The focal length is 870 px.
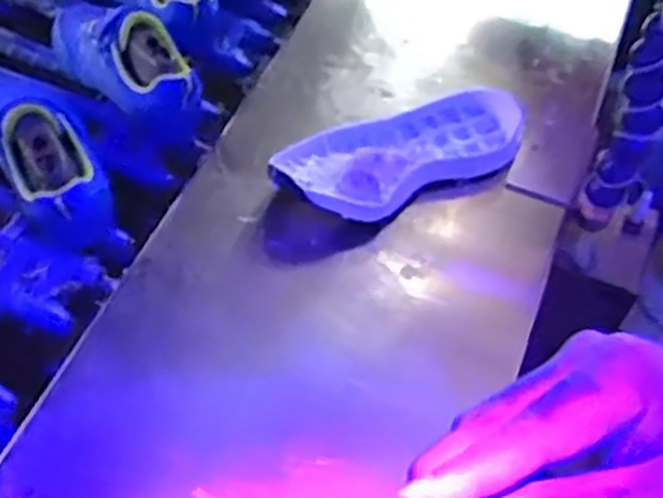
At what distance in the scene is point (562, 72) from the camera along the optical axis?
68.6 centimetres

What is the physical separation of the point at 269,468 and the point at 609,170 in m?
0.28

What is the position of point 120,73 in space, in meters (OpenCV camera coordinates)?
(-0.151, -0.125, 0.618)

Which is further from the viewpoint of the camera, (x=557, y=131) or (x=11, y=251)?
(x=557, y=131)

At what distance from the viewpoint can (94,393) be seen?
483 millimetres

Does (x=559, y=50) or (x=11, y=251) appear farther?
(x=559, y=50)

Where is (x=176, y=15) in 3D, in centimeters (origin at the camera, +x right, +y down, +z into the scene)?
(-12.2, -18.2, 68.4)

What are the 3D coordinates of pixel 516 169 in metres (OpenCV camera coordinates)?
(0.126, -0.054, 0.614)

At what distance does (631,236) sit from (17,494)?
47.4cm

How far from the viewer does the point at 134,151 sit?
649 mm

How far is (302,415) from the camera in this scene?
0.51 meters

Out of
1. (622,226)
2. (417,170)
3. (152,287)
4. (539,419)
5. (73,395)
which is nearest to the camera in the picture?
(539,419)

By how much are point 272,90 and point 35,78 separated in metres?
0.19

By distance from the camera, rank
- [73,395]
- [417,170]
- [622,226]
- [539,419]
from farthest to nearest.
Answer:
[622,226] → [417,170] → [73,395] → [539,419]

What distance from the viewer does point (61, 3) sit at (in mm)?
741

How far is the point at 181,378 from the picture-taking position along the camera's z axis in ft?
1.65

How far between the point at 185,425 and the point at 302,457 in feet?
0.23

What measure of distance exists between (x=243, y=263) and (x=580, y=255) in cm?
25.3

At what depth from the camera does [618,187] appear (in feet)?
1.89

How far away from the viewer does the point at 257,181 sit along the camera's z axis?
1.907 ft

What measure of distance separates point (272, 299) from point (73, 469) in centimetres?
15.4

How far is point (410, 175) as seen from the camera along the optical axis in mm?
591

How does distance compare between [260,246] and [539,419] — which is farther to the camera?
[260,246]
